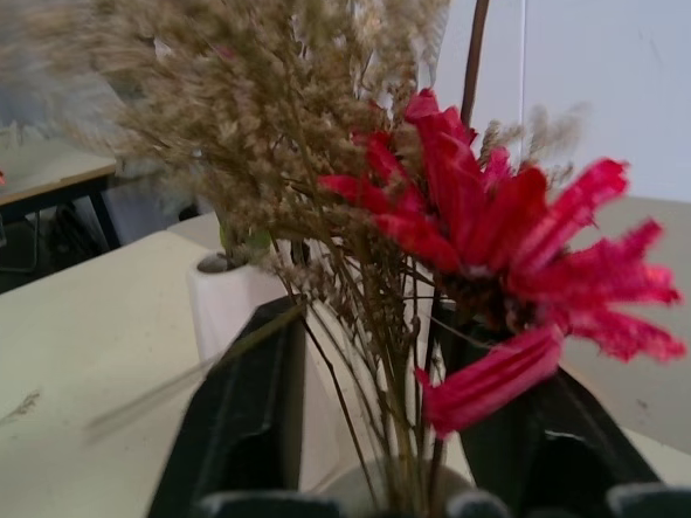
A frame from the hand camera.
Prompt: What is the distance between the camera and pixel (264, 163) (mm)?
Response: 87 millimeters

Prompt: Between pixel (121, 8) and pixel (663, 23), what's the distance (mm)?
Response: 621 millimeters

Prompt: How far away does pixel (282, 98) sit from the point where this was shot (mm)?
Response: 87 millimeters

Prompt: the depth at pixel (663, 23) (mm)?
Response: 518 millimeters

Prompt: What's the depth to pixel (290, 311) (mm)?
Response: 86 millimeters

Prompt: how far pixel (290, 311) from pixel (264, 163)
Give it in mm.
Response: 28 millimeters

Prompt: How far back from the lens is pixel (121, 8) (mm)?
Response: 85 millimeters

Prompt: Need depth of pixel (394, 57) from the camera. Give it in mm.
Response: 92 millimeters

